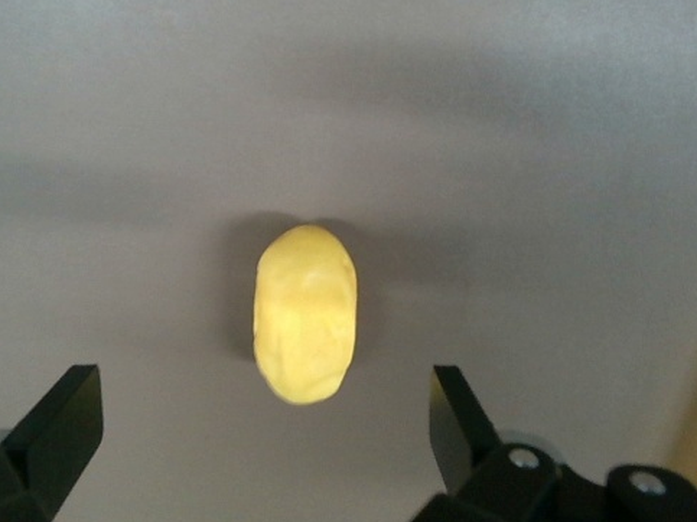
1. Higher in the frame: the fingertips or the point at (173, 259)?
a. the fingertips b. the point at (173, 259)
b
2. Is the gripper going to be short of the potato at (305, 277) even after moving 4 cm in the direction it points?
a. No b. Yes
b
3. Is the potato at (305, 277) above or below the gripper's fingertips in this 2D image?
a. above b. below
a
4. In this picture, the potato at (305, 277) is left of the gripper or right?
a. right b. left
a
